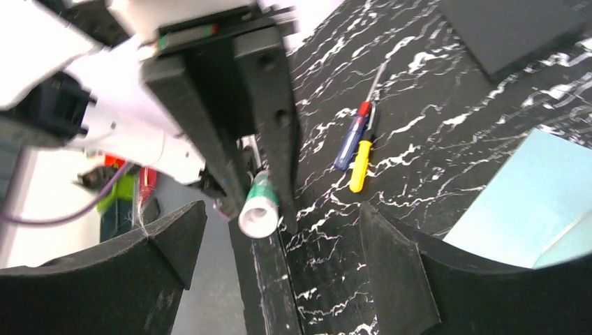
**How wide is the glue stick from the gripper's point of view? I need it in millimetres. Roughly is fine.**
~19 mm

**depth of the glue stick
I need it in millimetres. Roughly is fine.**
~163 mm

